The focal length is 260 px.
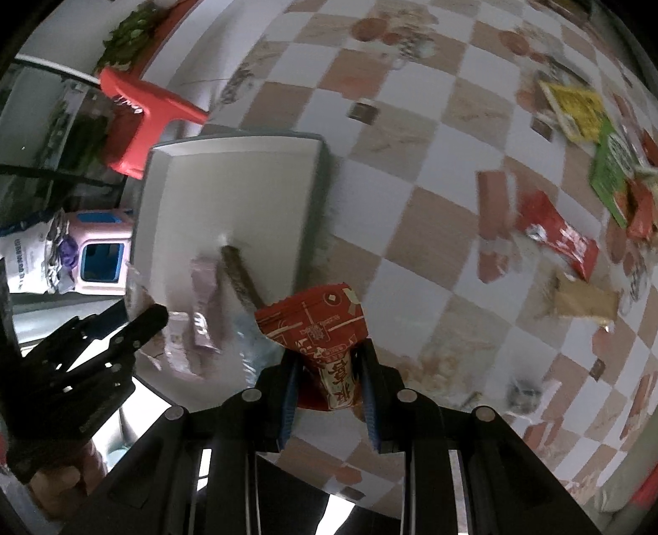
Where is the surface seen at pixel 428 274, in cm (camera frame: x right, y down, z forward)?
(7.7, 0.5, 18.9)

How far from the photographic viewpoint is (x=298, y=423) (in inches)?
8.65

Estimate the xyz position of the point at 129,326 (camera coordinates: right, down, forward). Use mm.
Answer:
(-131, 37, 130)

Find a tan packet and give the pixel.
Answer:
[584, 303]

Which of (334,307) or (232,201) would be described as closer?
(334,307)

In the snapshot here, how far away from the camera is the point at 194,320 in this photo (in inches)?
8.85

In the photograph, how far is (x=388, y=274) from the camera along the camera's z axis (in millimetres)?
197

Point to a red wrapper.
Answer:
(562, 236)

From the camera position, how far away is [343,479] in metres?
0.207

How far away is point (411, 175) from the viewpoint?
0.192 metres

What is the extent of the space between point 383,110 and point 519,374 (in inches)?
10.24

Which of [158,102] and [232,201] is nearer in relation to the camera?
[232,201]

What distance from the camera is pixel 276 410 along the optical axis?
6.8 cm

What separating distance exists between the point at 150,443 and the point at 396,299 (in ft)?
0.601

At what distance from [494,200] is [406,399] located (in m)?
0.178

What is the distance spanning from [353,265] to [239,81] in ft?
0.818

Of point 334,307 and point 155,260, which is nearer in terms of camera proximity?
point 334,307

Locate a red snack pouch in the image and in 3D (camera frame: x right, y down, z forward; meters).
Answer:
(315, 324), at (-0.005, 0.021, 0.095)

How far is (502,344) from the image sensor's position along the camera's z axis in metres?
0.170

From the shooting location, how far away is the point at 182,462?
0.046 metres
